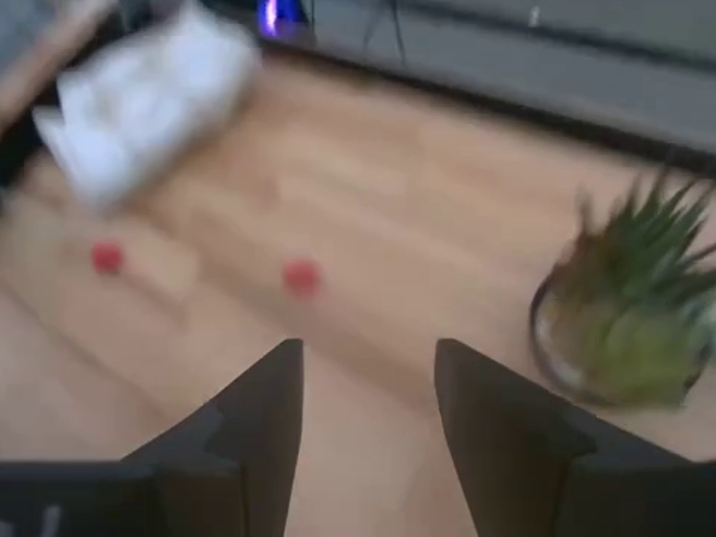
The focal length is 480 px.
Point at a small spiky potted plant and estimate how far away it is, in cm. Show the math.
Pixel: (627, 328)
Edges: (621, 201), (687, 391)
Span in the image = sqrt((687 - 621)^2 + (391 - 201)^2) = 201 px
True span ≈ 11.9 cm
Depth = focal length * true span / span in the image = 480 * 11.9 / 201 = 28.4 cm
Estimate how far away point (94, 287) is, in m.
0.495
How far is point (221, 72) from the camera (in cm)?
49.9
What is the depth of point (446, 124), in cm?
47.1
